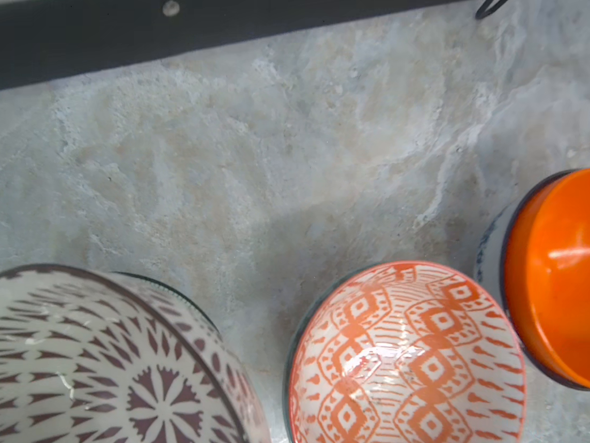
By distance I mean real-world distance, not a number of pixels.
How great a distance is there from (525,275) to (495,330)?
1.31 inches

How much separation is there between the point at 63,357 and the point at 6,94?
0.539 ft

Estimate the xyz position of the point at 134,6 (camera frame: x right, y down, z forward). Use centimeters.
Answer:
(-7.2, -8.8, 16.5)

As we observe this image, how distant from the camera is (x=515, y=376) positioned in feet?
0.583

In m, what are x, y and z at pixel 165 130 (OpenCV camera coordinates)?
(-0.081, -0.051, 0.223)

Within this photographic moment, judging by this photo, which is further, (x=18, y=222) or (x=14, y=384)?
(x=18, y=222)

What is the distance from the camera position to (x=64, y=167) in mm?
203

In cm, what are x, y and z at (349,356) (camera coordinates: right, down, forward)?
(3.1, 7.5, 20.7)

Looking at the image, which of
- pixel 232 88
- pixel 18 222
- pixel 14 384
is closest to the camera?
pixel 14 384

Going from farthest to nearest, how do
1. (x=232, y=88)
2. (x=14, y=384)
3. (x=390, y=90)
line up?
(x=390, y=90), (x=232, y=88), (x=14, y=384)

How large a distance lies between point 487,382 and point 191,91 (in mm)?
230

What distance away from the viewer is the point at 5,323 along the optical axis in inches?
3.96

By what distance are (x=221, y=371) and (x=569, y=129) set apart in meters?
0.340

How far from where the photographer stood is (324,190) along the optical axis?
0.246 meters

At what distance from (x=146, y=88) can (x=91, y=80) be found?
1.24 inches

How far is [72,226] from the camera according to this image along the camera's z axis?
19.9 centimetres

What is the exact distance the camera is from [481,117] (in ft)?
0.950

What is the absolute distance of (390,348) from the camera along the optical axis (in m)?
0.213

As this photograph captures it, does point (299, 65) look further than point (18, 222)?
Yes

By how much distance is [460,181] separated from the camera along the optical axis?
276mm

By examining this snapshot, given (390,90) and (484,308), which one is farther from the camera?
(390,90)

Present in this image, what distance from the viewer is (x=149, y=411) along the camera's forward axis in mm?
127

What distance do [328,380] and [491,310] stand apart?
0.090 metres
